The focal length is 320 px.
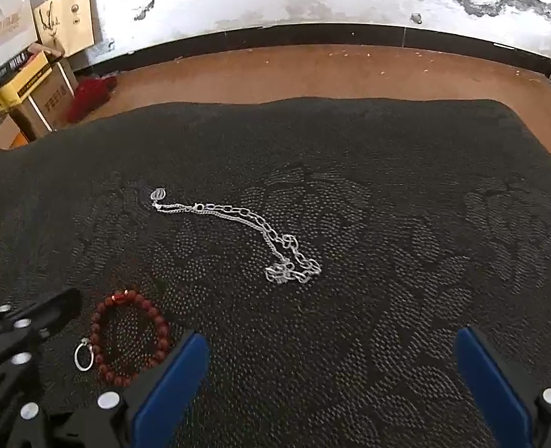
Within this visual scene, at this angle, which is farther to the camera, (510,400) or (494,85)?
(494,85)

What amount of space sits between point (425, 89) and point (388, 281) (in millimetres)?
1091

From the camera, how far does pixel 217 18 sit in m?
1.20

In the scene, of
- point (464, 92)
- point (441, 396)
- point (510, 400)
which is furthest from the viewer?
point (464, 92)

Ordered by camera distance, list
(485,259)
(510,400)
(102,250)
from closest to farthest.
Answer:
(510,400), (485,259), (102,250)

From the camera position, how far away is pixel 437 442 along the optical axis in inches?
4.89

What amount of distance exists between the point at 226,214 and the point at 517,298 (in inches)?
8.14

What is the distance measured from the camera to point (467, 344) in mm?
86

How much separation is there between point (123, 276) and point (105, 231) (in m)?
0.05

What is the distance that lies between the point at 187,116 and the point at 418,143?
222 millimetres

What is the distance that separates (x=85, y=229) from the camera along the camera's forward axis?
0.801 ft

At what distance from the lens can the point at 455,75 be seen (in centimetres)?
105.8

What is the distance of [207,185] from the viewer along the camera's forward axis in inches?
9.70

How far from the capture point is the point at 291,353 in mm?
167

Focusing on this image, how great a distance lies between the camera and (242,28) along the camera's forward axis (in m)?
1.24

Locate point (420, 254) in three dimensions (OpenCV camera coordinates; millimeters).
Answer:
(91, 19, 189)

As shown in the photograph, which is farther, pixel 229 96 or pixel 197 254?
pixel 229 96

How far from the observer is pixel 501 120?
0.838ft

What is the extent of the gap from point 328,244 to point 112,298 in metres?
0.15

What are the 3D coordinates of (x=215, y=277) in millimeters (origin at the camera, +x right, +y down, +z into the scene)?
(-39, 34, 202)

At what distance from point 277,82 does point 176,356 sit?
1.17m

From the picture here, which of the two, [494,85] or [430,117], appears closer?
[430,117]

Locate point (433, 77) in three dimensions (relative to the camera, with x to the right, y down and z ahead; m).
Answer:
(0.590, -0.589, 1.055)
